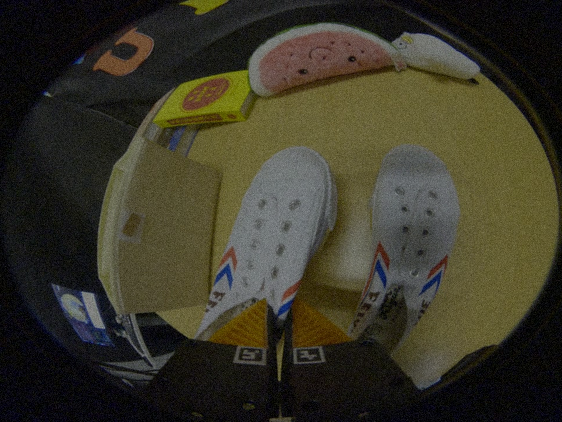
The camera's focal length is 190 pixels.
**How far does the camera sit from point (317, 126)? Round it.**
10 in.

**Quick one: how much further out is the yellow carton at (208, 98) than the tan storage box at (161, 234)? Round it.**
4 in.

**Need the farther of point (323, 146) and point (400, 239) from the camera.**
Point (323, 146).

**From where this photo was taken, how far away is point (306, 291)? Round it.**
8 in.

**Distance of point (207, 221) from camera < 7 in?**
No.

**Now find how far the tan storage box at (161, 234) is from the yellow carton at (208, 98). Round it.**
13 in.

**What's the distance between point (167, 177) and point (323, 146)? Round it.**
9 in.

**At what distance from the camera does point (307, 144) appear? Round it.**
10 in.

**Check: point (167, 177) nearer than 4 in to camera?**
No.

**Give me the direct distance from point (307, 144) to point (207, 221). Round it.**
8 in.

